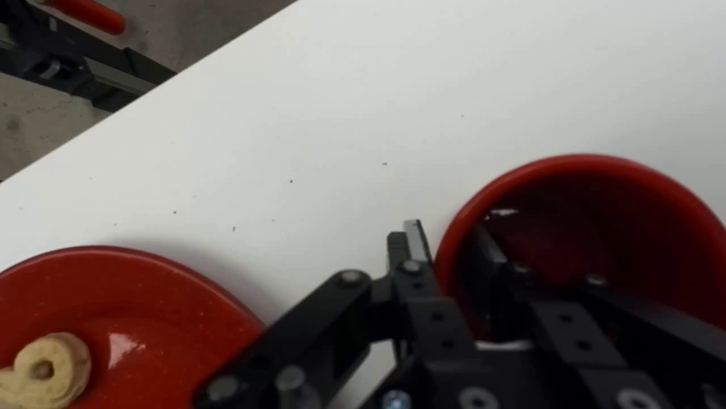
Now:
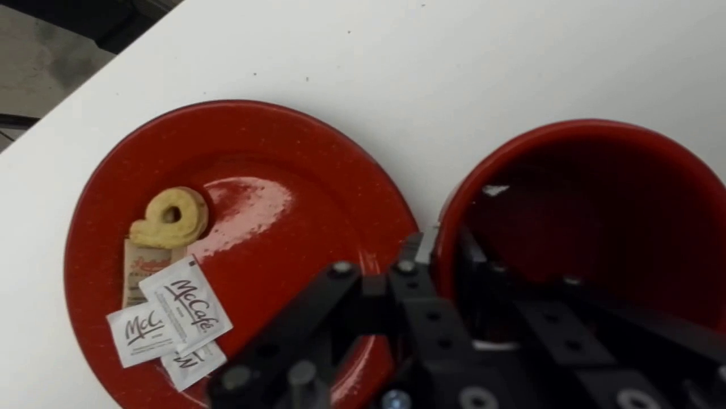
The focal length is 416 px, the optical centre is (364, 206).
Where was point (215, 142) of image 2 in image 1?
[105, 293]
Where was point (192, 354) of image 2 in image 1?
out of view
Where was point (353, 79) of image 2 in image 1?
[286, 236]
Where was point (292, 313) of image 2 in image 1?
on the gripper
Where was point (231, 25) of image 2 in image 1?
[155, 152]
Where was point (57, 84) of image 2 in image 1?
[87, 113]
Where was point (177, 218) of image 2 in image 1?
[50, 373]
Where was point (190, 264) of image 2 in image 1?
out of view
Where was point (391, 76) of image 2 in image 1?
[332, 241]
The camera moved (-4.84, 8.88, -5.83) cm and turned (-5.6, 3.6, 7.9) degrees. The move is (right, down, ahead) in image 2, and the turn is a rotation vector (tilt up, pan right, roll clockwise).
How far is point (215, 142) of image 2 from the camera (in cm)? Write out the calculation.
Match in image 1: (105, 293)
Lens distortion: small
Corrected for the turn = (105, 293) rotated by (5.6, -3.6, -7.9) degrees = (85, 291)
Disparity in y = 291 - 142 = 149 px
Pixels from centre = 291 - 206 = 85 px
Depth = (focal length * move down - pixels from centre * move ahead) / disparity = (416 * 8.88 - 85 * (-5.83)) / 149 = (3694.08 - (-495.55)) / 149 = 4189.63 / 149 = 28.1 cm
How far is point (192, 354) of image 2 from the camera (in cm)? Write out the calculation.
Match in image 1: out of view, so can't triangulate
Estimated depth ≈ 31.1 cm
